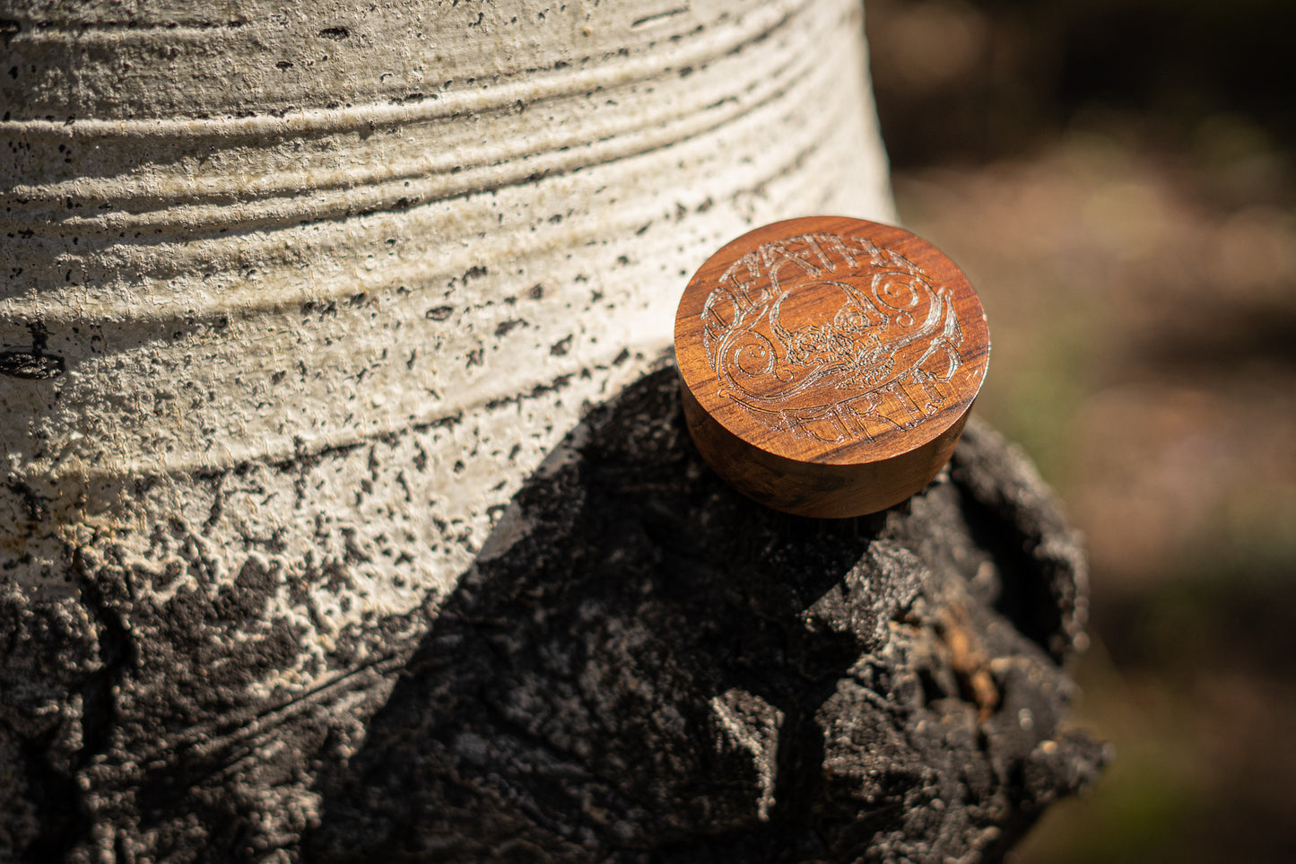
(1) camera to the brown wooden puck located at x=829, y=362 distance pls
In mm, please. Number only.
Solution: 232
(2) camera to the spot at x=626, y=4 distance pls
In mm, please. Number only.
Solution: 247
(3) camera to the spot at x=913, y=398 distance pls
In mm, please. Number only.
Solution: 226
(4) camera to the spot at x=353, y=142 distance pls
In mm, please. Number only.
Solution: 230
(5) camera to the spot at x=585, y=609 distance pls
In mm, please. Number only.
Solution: 257
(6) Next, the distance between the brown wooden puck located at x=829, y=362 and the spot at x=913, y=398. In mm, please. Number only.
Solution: 18
